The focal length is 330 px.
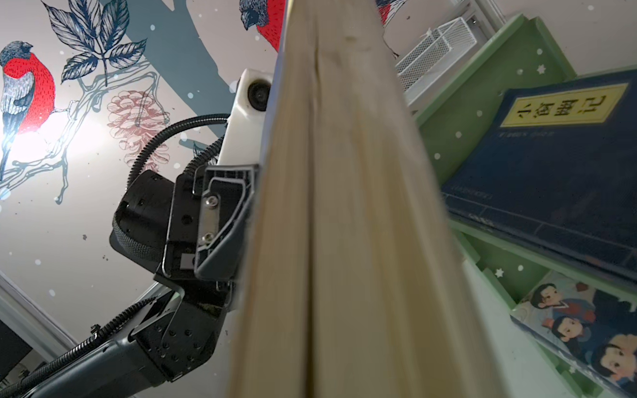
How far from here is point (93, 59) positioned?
1.852 ft

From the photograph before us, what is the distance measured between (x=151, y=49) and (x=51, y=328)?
0.535m

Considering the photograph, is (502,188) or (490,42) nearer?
(502,188)

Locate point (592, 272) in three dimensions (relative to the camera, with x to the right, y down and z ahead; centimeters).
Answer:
(14.3, 3.5, 18.3)

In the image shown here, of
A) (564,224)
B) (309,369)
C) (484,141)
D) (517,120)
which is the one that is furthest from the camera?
(484,141)

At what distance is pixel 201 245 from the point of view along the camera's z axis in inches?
7.74

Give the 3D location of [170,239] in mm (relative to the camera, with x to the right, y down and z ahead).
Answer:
(-97, 24, 212)

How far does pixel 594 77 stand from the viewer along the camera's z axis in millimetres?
242

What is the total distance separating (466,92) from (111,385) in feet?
1.383

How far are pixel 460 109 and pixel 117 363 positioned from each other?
1.273ft

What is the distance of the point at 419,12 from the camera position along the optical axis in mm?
646

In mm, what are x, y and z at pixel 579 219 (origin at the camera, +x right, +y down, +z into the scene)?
(146, 10, 193)

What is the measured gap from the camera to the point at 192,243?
0.720 ft

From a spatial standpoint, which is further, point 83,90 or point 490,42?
point 83,90

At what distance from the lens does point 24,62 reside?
1.789 ft

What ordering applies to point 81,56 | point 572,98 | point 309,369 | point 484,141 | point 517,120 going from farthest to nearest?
point 81,56, point 484,141, point 517,120, point 572,98, point 309,369

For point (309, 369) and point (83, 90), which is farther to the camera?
point (83, 90)

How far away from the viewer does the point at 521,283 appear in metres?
0.365

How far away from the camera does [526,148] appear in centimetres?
26.3

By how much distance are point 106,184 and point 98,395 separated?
0.412 metres

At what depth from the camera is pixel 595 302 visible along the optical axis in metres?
0.308

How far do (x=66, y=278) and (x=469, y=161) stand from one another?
2.378 feet

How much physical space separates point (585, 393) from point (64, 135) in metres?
0.852
